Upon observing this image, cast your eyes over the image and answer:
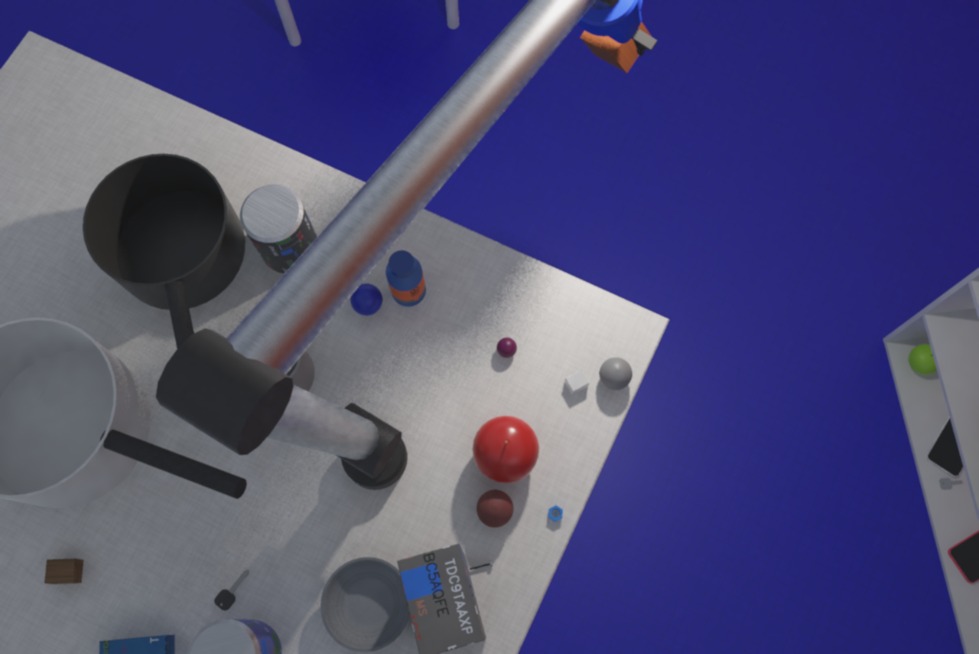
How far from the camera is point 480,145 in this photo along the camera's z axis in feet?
7.11

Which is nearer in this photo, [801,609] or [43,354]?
[43,354]

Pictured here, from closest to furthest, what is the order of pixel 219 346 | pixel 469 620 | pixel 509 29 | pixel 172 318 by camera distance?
1. pixel 219 346
2. pixel 509 29
3. pixel 469 620
4. pixel 172 318

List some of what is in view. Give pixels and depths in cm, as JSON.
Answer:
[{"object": "can", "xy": [277, 225], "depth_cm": 109.0}]

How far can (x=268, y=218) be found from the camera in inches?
43.04

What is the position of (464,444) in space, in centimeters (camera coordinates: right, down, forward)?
(-3.0, 14.0, 112.3)

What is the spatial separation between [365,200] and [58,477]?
66.9cm

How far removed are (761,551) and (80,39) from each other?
193.7cm

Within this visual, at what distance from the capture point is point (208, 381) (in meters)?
0.57

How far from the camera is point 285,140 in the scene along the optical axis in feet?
7.13

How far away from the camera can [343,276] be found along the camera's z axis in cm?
63.5

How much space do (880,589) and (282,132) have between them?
5.289 ft

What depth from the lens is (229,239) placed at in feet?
3.70

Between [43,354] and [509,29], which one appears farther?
[43,354]

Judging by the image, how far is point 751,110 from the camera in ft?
7.18

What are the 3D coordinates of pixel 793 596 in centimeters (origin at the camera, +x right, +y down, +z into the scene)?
(60.0, 53.2, 186.2)

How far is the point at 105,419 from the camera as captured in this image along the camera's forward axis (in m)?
1.13

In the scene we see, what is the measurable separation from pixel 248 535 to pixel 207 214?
411 mm
